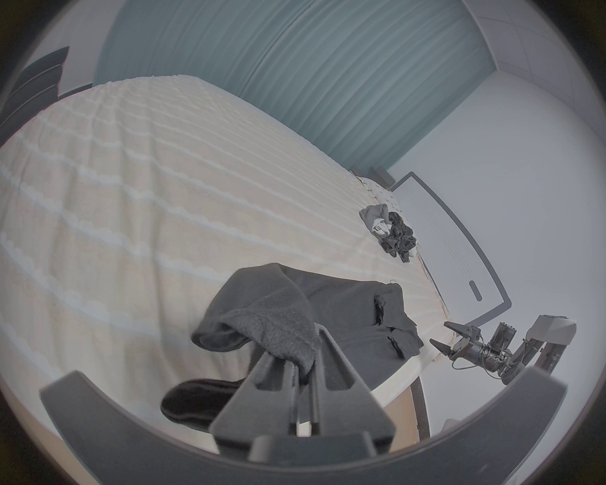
The z-distance from the camera to pixel (x=436, y=264) is 103.2cm.
In the comparison between pixel (x=269, y=234) and pixel (x=427, y=320), the closer to the camera is pixel (x=269, y=234).
From the camera's viewpoint, the farther of pixel (x=415, y=290) and pixel (x=405, y=183) is pixel (x=405, y=183).
